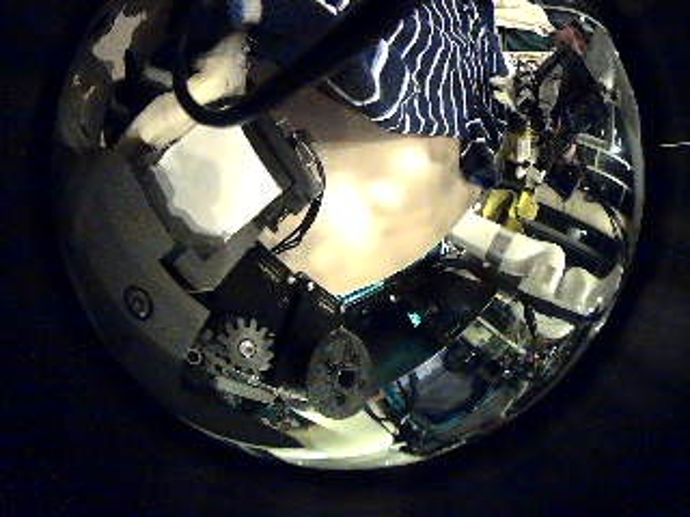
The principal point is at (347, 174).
> Depth of the spot at pixel x=359, y=173 from the viewer (centimeters)? Round it.
16 centimeters
> How big is the depth gap between the spot at pixel x=384, y=199 and the spot at pixel x=261, y=63 (centimeters)? Round it.
8 centimeters
> From the camera, how far is the spot at pixel x=266, y=74 (centimeters)? Round it.
10 centimeters
> how far the spot at pixel x=296, y=104 from the spot at pixel x=404, y=227
[centimeters] Round it.
19 centimeters
> depth from camera for the spot at pixel x=404, y=227
[centimeters] Round it.
21 centimeters
> distance the spot at pixel x=266, y=74 and the spot at pixel x=359, y=173
[centimeters] Round it.
12 centimeters
> Range to the spot at pixel x=268, y=63 (centimeters)? Round it.
10 centimeters
